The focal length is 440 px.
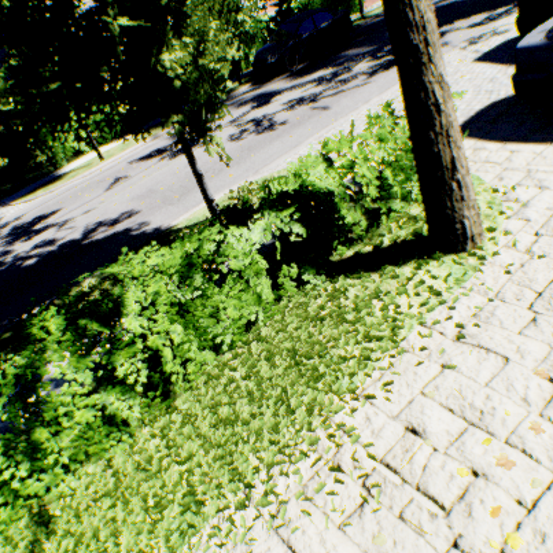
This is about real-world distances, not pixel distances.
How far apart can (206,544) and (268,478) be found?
724 millimetres

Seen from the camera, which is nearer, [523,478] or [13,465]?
[523,478]

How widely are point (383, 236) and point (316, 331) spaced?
6.57 feet

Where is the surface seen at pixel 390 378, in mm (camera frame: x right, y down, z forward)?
(1110, 1009, 4348)

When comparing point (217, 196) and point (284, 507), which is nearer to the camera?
point (284, 507)

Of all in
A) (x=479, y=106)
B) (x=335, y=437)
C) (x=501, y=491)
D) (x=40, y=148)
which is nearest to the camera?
(x=501, y=491)

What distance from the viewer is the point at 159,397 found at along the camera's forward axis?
5.07m

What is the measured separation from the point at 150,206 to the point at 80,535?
27.3 feet

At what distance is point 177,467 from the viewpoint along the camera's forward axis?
4.25m

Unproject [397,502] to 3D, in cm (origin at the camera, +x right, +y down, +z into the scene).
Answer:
(92, 175, 336)

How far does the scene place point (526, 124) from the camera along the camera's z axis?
7868mm

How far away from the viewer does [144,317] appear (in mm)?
4581

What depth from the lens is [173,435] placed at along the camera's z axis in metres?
4.55

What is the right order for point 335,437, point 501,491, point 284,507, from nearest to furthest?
point 501,491
point 284,507
point 335,437

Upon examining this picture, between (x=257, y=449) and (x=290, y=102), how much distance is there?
508 inches

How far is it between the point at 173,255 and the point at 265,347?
1516 millimetres

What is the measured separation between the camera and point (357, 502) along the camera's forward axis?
3.45 metres

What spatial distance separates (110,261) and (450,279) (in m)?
6.40

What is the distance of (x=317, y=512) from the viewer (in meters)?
3.48

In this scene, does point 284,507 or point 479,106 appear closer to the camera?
point 284,507

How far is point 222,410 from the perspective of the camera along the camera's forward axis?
15.2ft

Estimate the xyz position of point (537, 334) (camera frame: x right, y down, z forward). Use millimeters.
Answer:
(2439, 554, 4247)

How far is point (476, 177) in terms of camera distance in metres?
6.95
